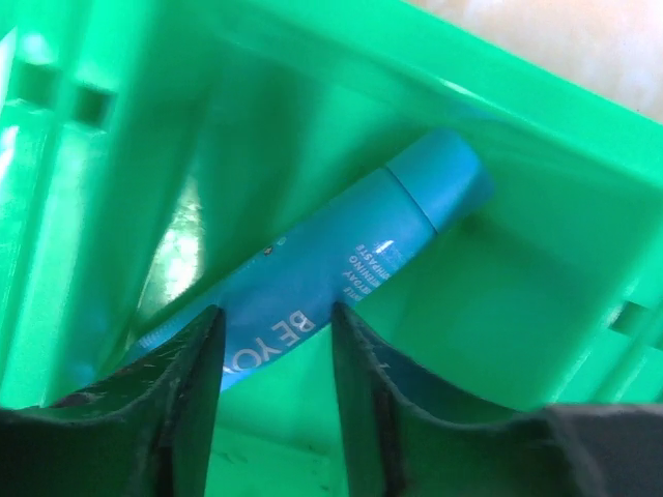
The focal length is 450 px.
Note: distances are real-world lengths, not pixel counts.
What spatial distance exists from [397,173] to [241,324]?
0.06 m

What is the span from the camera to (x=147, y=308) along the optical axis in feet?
0.53

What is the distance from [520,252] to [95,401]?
118 millimetres

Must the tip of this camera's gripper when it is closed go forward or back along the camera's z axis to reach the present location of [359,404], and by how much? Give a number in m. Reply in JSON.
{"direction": "back", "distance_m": 0.038}

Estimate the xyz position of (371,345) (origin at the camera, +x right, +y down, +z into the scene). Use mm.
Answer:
(9, 23, 106)

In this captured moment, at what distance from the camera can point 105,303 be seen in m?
0.13

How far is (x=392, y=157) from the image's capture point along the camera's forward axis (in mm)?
154

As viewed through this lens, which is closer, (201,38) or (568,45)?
(201,38)

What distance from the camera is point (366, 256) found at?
0.435 ft

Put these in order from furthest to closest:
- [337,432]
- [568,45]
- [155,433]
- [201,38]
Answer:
[337,432] > [568,45] > [201,38] > [155,433]

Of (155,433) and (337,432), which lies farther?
(337,432)

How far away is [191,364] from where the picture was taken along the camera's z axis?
0.10 metres

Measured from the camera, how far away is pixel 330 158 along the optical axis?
152 millimetres

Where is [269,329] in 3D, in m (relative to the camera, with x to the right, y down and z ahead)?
(-0.018, 0.024, 0.131)

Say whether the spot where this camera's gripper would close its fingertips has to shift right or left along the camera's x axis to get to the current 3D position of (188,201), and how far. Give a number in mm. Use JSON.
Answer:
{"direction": "left", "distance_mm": 31}

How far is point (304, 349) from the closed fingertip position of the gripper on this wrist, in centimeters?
3.2

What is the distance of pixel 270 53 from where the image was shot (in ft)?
0.46

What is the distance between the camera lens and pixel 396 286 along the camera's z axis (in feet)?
0.56

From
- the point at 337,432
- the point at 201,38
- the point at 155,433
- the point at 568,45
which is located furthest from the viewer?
the point at 337,432

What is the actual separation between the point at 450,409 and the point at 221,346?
0.265 feet

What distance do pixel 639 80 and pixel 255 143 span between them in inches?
5.12

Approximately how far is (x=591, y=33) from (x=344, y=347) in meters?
0.13

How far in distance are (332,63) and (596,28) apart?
8.7 centimetres

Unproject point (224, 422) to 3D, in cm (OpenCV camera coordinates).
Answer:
(-4.4, 7.1, 17.9)

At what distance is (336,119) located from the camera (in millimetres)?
148

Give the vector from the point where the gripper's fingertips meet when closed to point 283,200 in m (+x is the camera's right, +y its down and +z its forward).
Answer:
(0.001, -0.038, 0.007)

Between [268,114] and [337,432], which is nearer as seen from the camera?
[268,114]
